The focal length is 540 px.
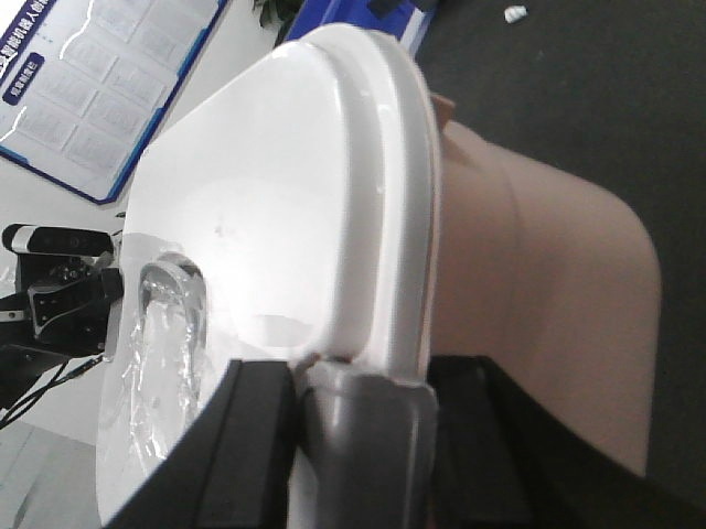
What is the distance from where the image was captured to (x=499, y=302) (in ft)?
0.462

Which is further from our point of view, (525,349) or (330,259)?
(525,349)

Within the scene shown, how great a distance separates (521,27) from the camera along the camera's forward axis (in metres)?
0.644

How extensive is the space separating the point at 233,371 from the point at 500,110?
57.4 centimetres

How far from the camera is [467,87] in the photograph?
71.1 centimetres

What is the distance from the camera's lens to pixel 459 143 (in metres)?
0.143

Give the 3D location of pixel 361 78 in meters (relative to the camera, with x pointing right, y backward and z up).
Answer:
(0.003, -0.122, 0.037)

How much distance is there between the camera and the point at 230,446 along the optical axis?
0.264 ft

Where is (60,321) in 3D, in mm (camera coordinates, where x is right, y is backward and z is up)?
(-205, -399, -53)

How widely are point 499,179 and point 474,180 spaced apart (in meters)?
0.012

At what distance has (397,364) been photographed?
0.328 ft

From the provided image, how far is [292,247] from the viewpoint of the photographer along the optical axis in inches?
5.05

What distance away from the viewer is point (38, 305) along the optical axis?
1.319 ft

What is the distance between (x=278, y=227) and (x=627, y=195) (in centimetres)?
33.0

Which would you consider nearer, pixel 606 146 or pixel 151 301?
pixel 151 301

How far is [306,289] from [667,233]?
0.287m

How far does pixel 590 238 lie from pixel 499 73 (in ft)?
1.730

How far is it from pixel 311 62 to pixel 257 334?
0.222ft

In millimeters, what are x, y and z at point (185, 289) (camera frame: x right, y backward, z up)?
(-55, -188, -14)

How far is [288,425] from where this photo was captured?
0.301ft

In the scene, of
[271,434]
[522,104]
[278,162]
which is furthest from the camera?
[522,104]

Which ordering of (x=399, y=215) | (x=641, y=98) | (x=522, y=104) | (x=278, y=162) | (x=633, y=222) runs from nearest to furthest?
(x=399, y=215) < (x=278, y=162) < (x=633, y=222) < (x=641, y=98) < (x=522, y=104)

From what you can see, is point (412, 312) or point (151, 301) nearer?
point (412, 312)
